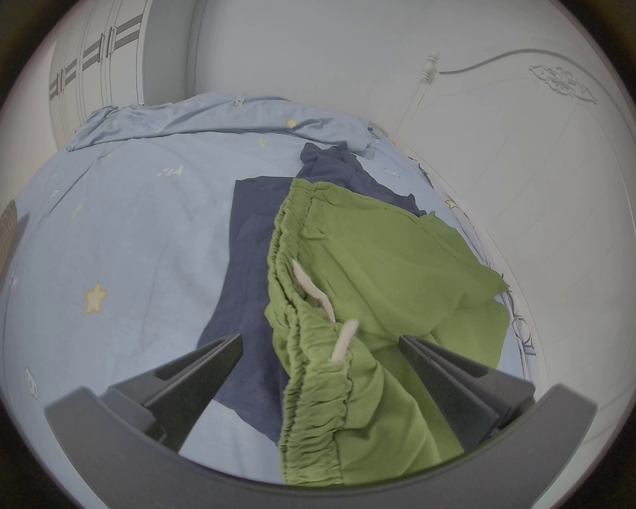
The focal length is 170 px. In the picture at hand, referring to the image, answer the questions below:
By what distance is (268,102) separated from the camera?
434mm

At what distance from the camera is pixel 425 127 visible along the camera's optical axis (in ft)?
1.843

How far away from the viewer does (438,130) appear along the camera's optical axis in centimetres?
49.7

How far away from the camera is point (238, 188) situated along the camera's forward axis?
0.229 metres

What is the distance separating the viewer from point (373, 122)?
1137 millimetres

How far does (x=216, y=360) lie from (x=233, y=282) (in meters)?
0.096

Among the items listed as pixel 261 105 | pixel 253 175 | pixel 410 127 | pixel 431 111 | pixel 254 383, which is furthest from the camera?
pixel 410 127

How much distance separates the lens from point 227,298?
0.140 m

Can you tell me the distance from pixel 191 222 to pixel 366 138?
1.811ft

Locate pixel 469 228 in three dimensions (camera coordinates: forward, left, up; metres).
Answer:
(0.373, -0.416, 0.071)

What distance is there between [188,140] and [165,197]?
0.825 feet

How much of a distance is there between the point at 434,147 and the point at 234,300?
0.803 meters

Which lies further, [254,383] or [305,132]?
[305,132]

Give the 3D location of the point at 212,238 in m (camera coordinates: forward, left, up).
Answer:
(0.176, 0.120, 0.019)

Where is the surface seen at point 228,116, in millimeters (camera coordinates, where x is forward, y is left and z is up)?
(366, 248, 384)

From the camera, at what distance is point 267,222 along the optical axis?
201mm

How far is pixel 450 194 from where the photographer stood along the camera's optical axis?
0.474 metres

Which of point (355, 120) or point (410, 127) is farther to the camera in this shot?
point (410, 127)

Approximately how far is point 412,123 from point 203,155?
890mm

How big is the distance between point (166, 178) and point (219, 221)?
0.162m

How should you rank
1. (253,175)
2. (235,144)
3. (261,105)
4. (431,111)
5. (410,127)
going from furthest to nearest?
(410,127) > (431,111) > (261,105) > (235,144) > (253,175)

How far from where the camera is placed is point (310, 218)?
0.181 m

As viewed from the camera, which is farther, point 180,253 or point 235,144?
point 235,144
